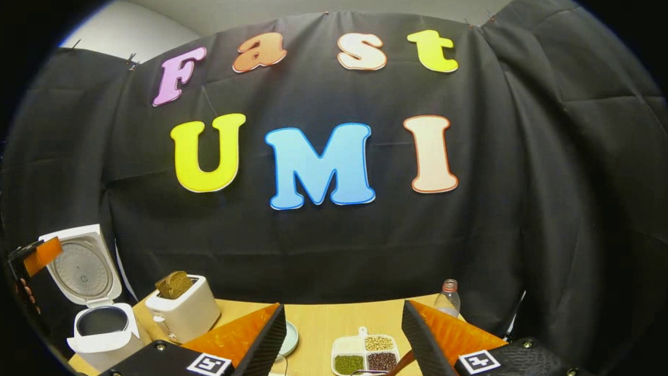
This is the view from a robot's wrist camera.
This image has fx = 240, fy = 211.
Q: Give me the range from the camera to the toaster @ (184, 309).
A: 0.427 m
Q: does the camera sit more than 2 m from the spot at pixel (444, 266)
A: No
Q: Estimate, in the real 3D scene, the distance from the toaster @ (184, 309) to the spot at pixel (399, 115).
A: 0.961 m
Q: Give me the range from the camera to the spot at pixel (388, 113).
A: 0.790 m
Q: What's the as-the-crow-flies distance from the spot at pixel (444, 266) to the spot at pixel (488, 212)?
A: 0.286 m
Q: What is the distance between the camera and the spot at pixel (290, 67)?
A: 0.788 m
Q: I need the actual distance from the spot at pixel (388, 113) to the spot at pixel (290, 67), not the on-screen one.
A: 0.427 m
